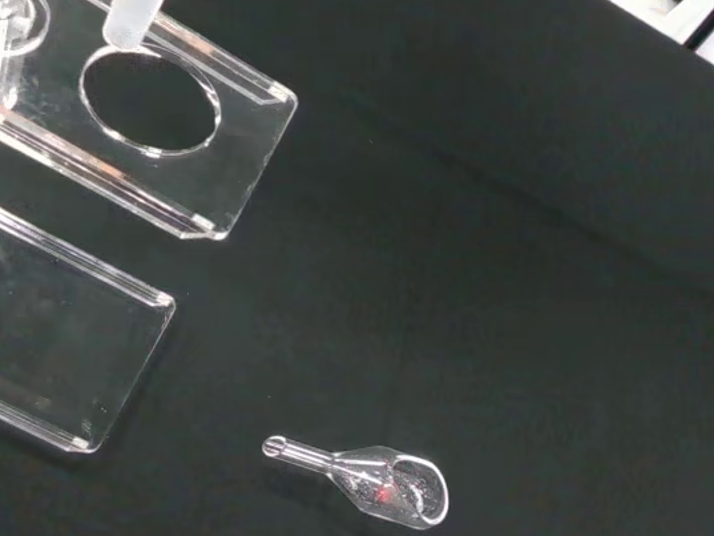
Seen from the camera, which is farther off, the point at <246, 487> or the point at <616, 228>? The point at <616, 228>.
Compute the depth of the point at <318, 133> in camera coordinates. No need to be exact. Roughly 56cm.
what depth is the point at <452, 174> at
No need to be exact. Roughly 61cm.
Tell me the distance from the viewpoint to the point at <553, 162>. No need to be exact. Roughly 67cm.
